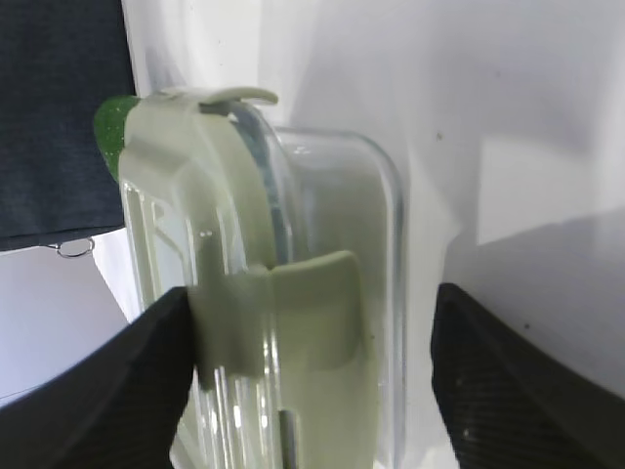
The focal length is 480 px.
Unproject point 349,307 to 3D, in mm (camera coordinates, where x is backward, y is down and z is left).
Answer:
(-106, 20, -8)

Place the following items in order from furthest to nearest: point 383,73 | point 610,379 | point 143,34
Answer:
point 143,34 > point 383,73 > point 610,379

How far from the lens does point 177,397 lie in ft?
0.353

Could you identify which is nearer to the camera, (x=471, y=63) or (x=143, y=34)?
(x=471, y=63)

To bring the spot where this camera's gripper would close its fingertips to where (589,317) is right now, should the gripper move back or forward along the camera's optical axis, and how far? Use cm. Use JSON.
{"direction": "back", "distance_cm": 2.4}

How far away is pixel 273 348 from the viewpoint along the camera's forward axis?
0.328 ft

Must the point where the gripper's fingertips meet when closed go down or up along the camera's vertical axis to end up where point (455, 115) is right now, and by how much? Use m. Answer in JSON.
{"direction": "up", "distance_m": 0.050}

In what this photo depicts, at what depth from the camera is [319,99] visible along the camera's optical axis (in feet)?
0.528

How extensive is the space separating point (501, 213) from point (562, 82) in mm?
31

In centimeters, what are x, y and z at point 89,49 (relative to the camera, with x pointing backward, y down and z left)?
(-33.2, -11.5, 15.5)

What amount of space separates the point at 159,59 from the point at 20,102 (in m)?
0.097

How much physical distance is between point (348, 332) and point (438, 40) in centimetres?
7.1

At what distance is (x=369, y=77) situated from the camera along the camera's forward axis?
0.138m

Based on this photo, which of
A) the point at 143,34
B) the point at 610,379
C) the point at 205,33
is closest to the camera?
the point at 610,379

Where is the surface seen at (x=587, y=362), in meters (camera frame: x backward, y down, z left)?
(-0.100, 0.030, -0.057)

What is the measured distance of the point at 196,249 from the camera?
107mm

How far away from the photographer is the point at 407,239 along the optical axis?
13.9 centimetres

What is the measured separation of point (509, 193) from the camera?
10.7 centimetres

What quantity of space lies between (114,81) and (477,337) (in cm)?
33.1

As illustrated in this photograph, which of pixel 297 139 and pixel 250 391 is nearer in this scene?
pixel 250 391

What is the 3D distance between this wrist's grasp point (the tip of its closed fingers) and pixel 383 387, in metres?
0.060

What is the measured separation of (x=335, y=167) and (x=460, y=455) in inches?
3.56

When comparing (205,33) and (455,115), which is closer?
(455,115)

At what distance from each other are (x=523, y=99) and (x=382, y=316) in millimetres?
83

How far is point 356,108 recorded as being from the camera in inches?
5.73

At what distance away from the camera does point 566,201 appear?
9.6cm

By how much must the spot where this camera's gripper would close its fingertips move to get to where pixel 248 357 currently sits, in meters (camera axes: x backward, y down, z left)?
(0.017, 0.005, 0.013)
